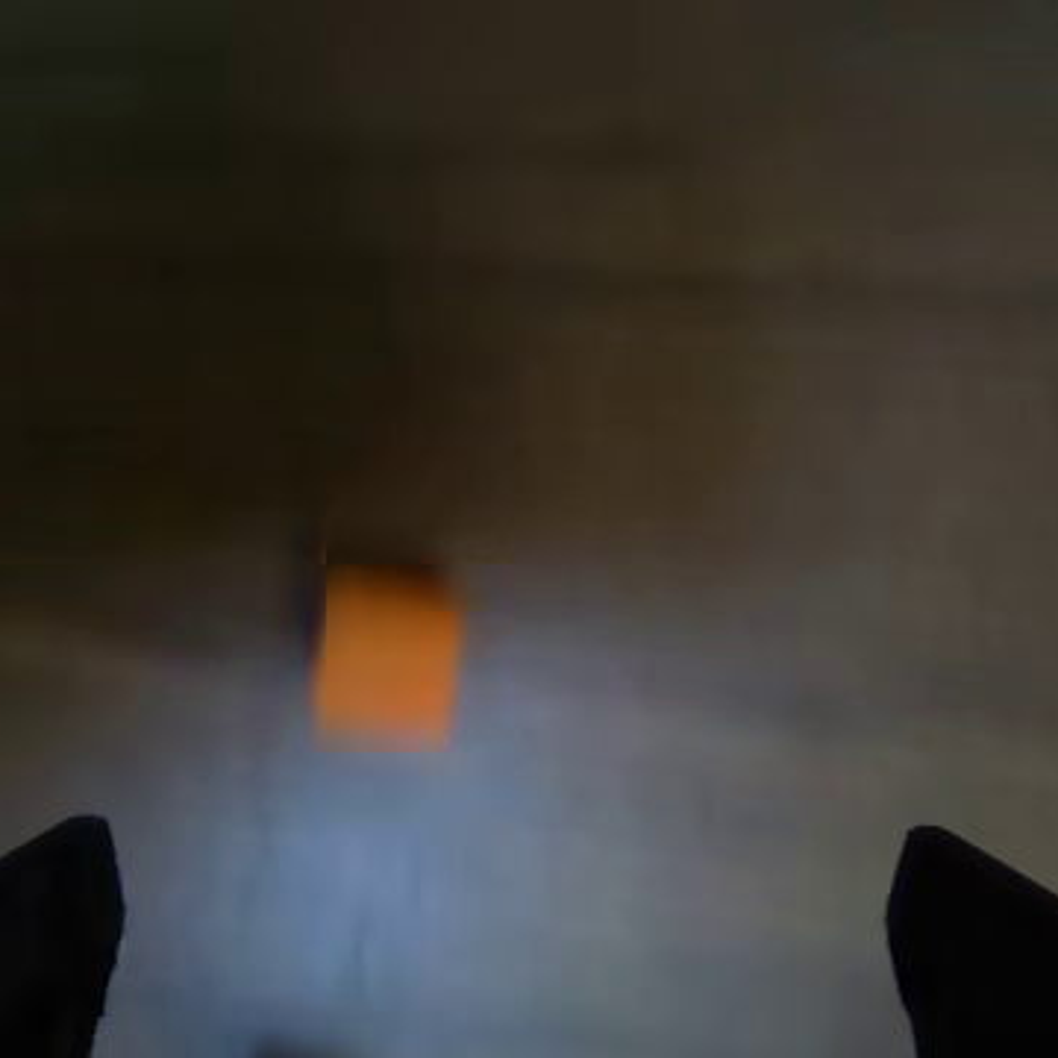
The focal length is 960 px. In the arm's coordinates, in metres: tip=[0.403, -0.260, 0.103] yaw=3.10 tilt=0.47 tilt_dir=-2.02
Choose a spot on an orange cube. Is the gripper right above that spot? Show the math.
Orange cube: pixel (383, 653)
Spot straight below the gripper: (433, 704)
Offset right in the image ~ -0.009 m
Offset up in the image ~ 0.010 m
Image right, in the arm's axes = (cos(yaw), sin(yaw)) = (cos(3.10), sin(3.10)) = (-0.999, 0.042)
Image up, in the arm's axes = (-sin(yaw), cos(yaw)) = (-0.042, -0.999)
Move = offset right * image right + offset up * image up = -0.009 * (-0.999, 0.042) + 0.010 * (-0.042, -0.999) = (0.009, -0.010) m
Goal = tip + move = (0.403, -0.260) + (0.009, -0.010) = (0.412, -0.270) m
Length of the move = sqrt(0.009**2 + (-0.010)**2) = 0.013 m
Lined up (within 0.02 m)? 0.013 < 0.02, so yes
